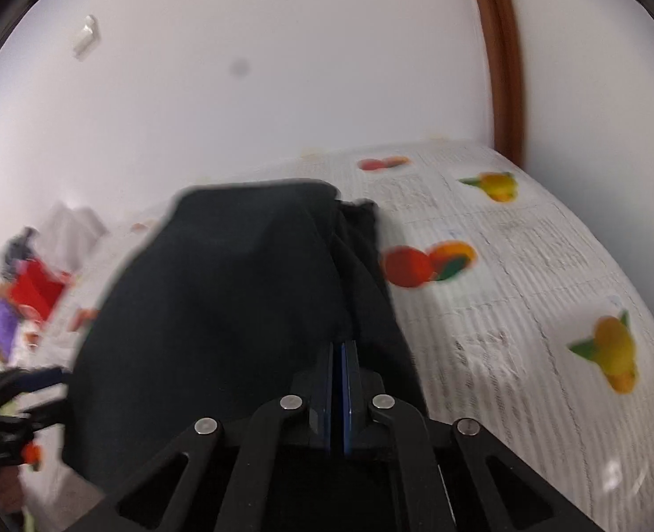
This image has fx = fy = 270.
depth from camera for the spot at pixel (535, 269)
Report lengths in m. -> 0.182
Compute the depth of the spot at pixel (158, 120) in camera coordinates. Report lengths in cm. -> 43.7
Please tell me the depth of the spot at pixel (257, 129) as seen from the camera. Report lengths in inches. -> 18.6
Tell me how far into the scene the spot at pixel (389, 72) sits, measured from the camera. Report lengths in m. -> 0.400
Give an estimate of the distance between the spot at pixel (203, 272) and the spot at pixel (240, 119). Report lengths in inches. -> 16.8
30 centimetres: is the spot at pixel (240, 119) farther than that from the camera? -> Yes.
